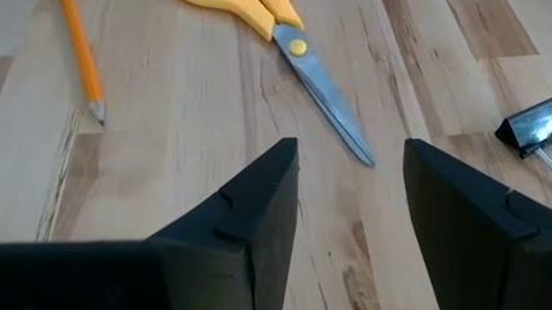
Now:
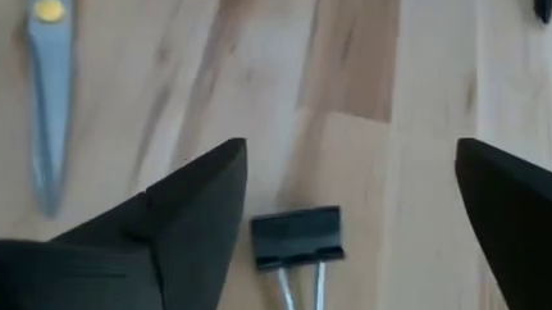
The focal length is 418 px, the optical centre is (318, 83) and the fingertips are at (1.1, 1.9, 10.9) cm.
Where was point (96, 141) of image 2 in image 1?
[371, 118]
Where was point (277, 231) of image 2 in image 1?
[523, 124]
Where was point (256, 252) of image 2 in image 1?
[516, 147]
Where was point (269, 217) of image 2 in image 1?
[512, 118]
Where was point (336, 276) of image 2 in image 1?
out of view
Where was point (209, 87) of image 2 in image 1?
[416, 66]
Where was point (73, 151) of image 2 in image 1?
[362, 127]
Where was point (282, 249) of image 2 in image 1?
[532, 137]
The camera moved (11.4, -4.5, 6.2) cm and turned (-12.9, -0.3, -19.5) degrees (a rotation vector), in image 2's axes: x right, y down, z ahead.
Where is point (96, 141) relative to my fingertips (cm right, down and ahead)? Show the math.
Match in image 1: (371, 118)
Lens distortion: small
Without the rotation = (371, 118) rotated by (12.9, 0.3, 19.5) degrees = (374, 41)
Disparity in x = 374 - 96 = 278 px
Pixels from centre = 374 - 318 = 56 px
Depth = (focal length · move right - pixels from centre · move ahead) / disparity = (418 · 11.4 - 56 · 6.2) / 278 = (4765.2 - 347.2) / 278 = 4418 / 278 = 15.9 cm
Right of the camera = (x - centre x) · depth / focal length = (96 - 318) · 15.9 / 418 = -8.4 cm
Down from the camera = (y - centre y) · depth / focal length = (141 - 83) · 15.9 / 418 = 2.2 cm
From the fingertips = (right, down, depth) - fingertips = (-8.4, 2.2, 15.9) - (1.1, 1.9, 10.9) = (-9.5, 0.3, 5.0) cm
If I closed now, would that point be between the fingertips? no
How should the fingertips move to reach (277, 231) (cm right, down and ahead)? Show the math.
Match in image 1: (523, 124)
Lens distortion: small
Without the rotation = (523, 124) rotated by (12.9, 0.3, 19.5) degrees = (513, 97)
Disparity in x = 513 - 277 = 236 px
Pixels from centre = 513 - 318 = 195 px
Depth = (focal length · move right - pixels from centre · move ahead) / disparity = (418 · 11.4 - 195 · 6.2) / 236 = (4765.2 - 1209) / 236 = 3556.2 / 236 = 15.1 cm
Right of the camera = (x - centre x) · depth / focal length = (277 - 318) · 15.1 / 418 = -1.5 cm
Down from the camera = (y - centre y) · depth / focal length = (231 - 83) · 15.1 / 418 = 5.3 cm
From the fingertips = (right, down, depth) - fingertips = (-1.5, 5.3, 15.1) - (1.1, 1.9, 10.9) = (-2.6, 3.4, 4.2) cm
If I closed now, would that point be between the fingertips? no
